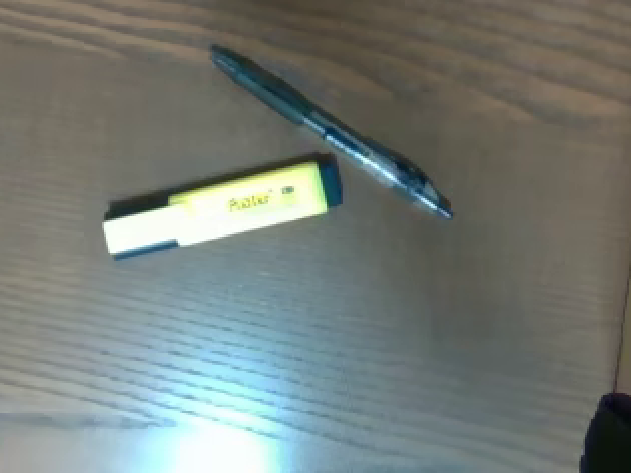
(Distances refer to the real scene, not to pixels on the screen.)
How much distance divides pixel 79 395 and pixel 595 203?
283mm

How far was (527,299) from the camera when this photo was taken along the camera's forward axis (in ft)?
1.122

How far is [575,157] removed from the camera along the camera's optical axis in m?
0.337

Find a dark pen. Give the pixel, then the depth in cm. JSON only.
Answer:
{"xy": [331, 135], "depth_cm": 32.0}

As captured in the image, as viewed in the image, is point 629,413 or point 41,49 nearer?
point 629,413

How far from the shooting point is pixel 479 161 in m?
0.334

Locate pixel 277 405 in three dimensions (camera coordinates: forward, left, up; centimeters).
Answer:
(34.0, 2.0, -8.7)

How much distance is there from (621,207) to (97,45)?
0.280 m

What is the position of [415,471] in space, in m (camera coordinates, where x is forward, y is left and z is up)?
(0.347, -0.051, -0.121)

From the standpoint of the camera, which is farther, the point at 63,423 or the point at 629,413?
the point at 63,423

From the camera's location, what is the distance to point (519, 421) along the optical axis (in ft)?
1.139

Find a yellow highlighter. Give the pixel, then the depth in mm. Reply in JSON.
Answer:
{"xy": [221, 211], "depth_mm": 315}

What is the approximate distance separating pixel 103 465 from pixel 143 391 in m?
0.044

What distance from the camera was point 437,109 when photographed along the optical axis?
331 mm

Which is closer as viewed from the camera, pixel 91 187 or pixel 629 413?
pixel 629 413

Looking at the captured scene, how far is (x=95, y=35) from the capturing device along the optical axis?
31.8 centimetres

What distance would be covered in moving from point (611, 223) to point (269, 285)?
0.178m

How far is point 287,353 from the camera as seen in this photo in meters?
0.338

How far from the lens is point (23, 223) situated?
1.065ft
